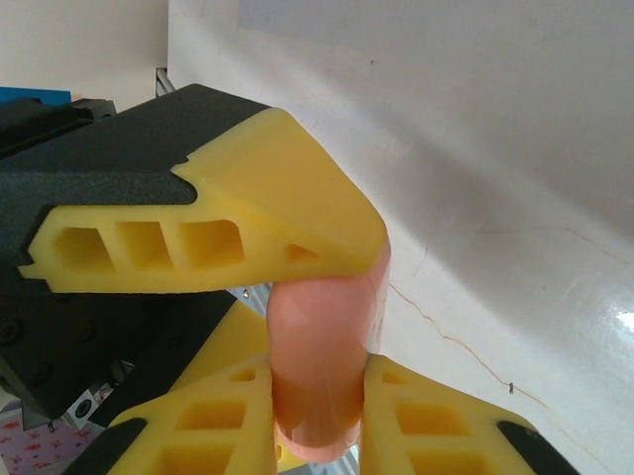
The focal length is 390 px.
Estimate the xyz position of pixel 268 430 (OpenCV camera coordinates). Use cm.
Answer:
(-0.7, 3.1, 6.1)

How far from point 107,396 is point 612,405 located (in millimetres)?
160

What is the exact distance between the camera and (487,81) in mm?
144

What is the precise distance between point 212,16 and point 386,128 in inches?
11.32

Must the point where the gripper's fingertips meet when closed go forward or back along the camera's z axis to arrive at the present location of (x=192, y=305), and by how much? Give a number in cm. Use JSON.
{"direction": "forward", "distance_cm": 4.7}

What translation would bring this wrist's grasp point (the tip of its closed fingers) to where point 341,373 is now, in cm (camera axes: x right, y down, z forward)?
(0.4, -0.7, -1.8)

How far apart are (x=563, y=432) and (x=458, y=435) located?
0.107 meters

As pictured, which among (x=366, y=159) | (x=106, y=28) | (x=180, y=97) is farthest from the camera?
(x=106, y=28)

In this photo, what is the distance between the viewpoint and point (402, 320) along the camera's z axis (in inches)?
7.88

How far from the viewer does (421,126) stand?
0.571ft

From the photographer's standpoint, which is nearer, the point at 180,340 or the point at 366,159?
the point at 180,340

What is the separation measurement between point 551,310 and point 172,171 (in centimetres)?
13.3

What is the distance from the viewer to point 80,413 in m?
0.115

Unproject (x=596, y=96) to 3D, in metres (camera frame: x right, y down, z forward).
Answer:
(0.084, -0.042, 0.115)

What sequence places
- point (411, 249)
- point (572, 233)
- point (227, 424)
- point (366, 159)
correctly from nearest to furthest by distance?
point (227, 424), point (572, 233), point (411, 249), point (366, 159)

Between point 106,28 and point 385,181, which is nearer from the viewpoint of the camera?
point 385,181

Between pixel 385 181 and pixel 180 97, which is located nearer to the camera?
pixel 180 97

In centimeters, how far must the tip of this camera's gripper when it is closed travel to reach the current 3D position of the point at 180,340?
5.8

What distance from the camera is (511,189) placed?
0.463ft

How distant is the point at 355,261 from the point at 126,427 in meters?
0.045

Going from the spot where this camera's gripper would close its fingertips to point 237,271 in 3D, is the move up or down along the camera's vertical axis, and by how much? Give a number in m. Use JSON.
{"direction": "up", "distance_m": 0.027}

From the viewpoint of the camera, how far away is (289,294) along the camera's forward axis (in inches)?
2.86

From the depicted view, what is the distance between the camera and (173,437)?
0.058m

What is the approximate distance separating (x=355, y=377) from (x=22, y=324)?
0.081 m

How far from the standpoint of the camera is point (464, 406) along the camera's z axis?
0.067m

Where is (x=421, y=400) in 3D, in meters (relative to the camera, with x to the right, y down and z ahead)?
(0.019, 0.029, 0.070)

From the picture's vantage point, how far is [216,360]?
125 mm
